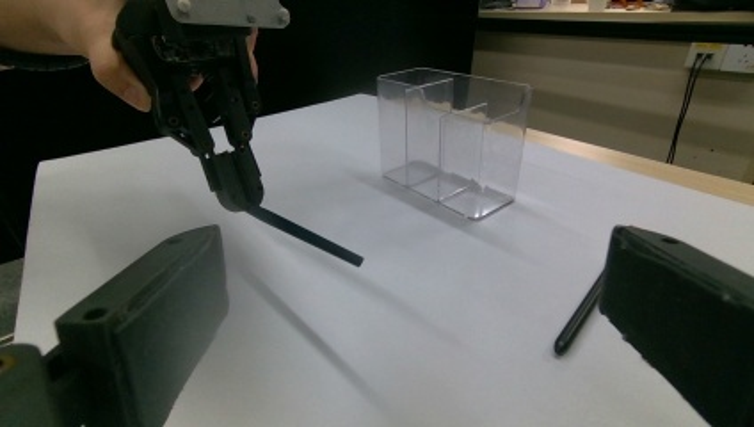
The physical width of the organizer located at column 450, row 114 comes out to 12.9 centimeters.
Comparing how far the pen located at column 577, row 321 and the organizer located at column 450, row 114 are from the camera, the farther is the organizer.
